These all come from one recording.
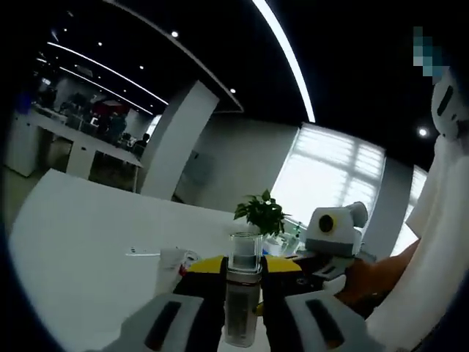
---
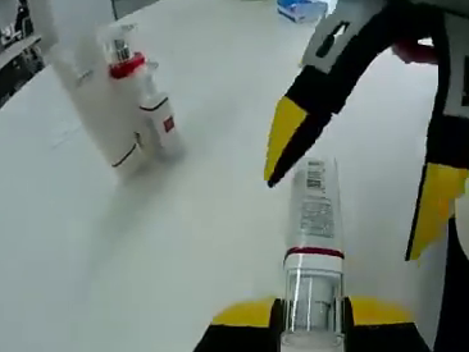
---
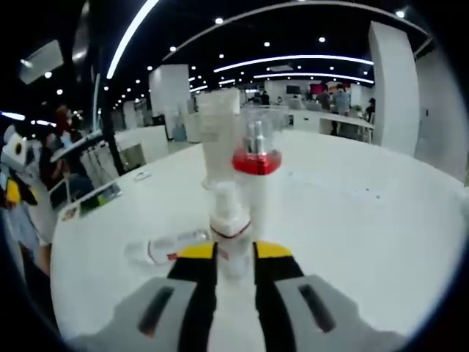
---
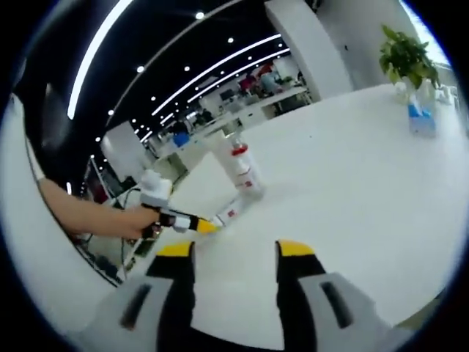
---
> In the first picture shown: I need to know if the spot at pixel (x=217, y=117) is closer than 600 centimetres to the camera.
Yes.
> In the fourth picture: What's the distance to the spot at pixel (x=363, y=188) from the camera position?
Somewhere near 22.2 centimetres.
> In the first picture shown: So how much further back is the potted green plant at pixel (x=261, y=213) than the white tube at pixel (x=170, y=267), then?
77.6 centimetres, approximately.
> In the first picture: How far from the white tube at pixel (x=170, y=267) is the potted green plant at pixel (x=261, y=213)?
I get 82.3 centimetres.
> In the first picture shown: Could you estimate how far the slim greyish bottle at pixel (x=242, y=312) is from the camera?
Around 9.6 centimetres.
